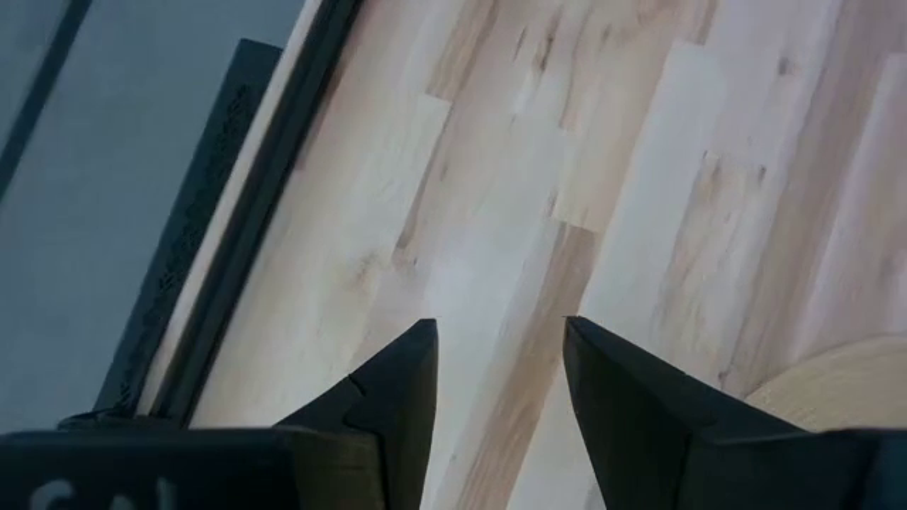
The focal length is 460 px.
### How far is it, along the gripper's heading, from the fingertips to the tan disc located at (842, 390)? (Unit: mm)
roughly 136mm

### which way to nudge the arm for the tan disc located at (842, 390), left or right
right

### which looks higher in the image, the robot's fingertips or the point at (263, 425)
the robot's fingertips

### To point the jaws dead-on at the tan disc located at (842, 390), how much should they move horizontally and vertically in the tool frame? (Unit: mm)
223mm right / 113mm down

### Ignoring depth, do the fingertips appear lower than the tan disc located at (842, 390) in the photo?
no

